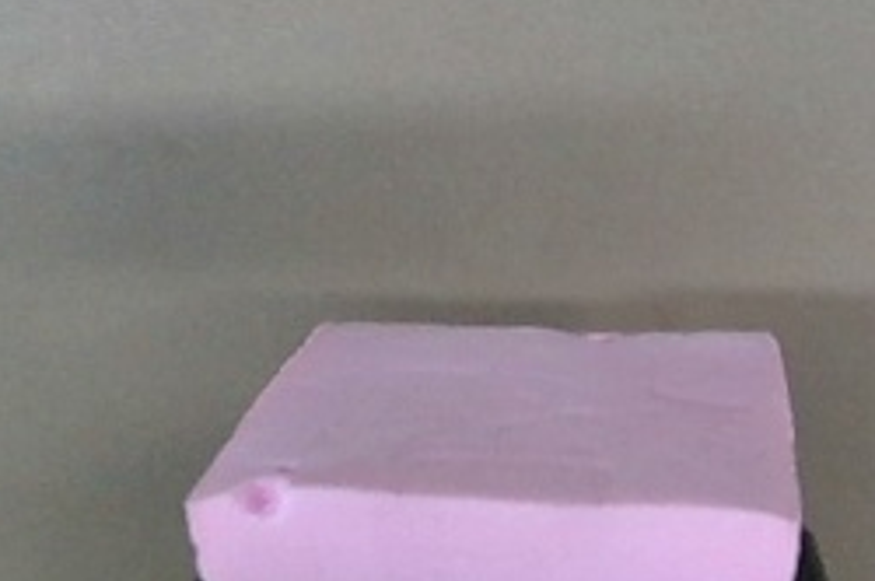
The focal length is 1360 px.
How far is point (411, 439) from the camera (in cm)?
14.2
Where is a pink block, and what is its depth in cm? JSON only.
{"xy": [439, 484], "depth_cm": 13.0}
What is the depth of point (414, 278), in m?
0.258
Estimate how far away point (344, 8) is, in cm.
25.5
